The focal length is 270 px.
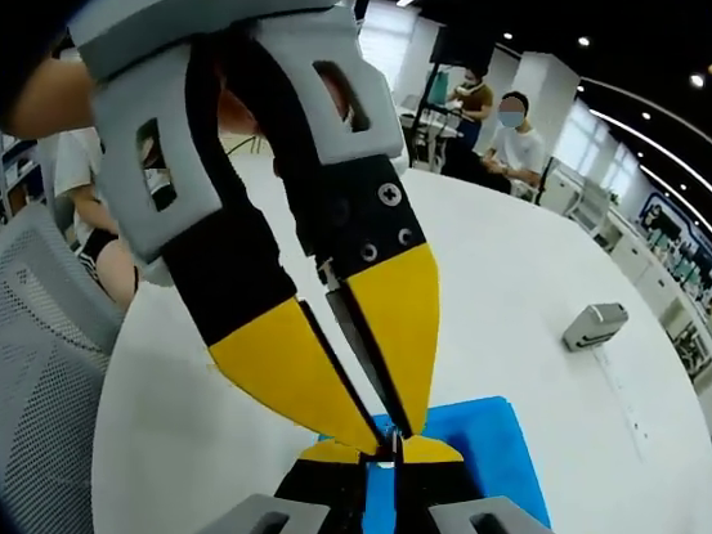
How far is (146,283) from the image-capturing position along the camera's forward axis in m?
0.226

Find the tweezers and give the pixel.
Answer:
[350, 340]

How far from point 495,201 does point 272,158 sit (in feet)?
1.769

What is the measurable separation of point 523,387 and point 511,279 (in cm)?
18.4

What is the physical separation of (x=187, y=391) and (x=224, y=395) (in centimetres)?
3.2

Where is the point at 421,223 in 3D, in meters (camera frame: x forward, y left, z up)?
(0.418, -0.102, 0.070)

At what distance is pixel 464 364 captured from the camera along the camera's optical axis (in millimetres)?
224

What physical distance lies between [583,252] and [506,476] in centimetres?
70.9

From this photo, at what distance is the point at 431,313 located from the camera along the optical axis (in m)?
0.059

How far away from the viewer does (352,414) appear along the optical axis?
0.187 feet

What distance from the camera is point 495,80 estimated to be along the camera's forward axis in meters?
3.036

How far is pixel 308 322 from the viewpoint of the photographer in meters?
0.053

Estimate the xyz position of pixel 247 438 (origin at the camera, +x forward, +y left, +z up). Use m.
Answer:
(0.146, 0.076, -0.111)

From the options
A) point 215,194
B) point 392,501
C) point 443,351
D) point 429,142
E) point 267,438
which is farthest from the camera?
point 429,142

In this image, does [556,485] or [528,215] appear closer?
[556,485]

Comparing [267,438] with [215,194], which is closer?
[215,194]

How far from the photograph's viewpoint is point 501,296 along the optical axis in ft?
1.031

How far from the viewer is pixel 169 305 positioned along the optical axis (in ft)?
0.702
